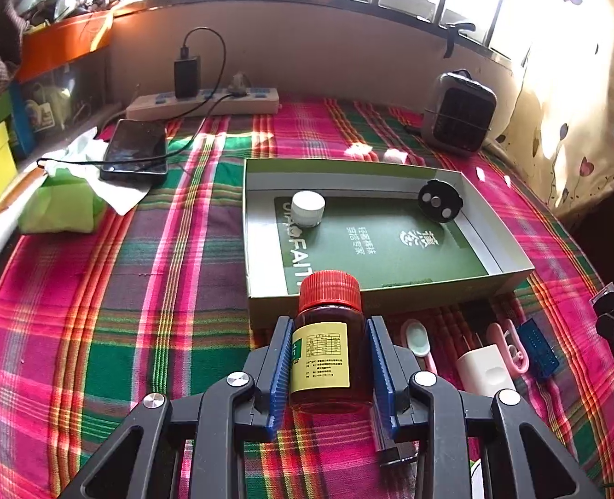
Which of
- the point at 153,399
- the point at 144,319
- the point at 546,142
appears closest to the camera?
the point at 153,399

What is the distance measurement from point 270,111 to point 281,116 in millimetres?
20

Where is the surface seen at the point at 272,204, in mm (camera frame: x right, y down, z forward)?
(-31, -40, 252)

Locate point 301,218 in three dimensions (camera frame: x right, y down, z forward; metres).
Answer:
(-0.005, -0.025, 0.232)

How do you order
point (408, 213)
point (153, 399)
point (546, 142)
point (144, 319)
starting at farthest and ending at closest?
point (546, 142) → point (408, 213) → point (144, 319) → point (153, 399)

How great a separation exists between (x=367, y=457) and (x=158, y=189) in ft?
0.927

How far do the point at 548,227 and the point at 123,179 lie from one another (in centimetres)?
56.3

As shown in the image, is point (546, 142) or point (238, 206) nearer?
point (238, 206)

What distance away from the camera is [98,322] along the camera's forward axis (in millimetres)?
154

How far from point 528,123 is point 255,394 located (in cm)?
76.1

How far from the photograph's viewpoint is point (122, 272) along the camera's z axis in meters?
0.185

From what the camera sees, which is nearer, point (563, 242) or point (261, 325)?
point (261, 325)

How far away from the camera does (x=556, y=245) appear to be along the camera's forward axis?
29.2cm

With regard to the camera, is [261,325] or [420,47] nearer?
[261,325]

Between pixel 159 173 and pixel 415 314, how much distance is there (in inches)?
10.50

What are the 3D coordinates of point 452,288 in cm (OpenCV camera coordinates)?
(10.0, 2.7, 17.7)

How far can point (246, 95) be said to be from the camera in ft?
1.312

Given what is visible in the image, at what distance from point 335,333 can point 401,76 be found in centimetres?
58.7

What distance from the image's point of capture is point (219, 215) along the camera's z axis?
0.236 metres

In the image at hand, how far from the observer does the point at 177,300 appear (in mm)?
177

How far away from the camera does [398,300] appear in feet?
0.565

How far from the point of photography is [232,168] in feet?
0.930

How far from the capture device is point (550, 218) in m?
0.342
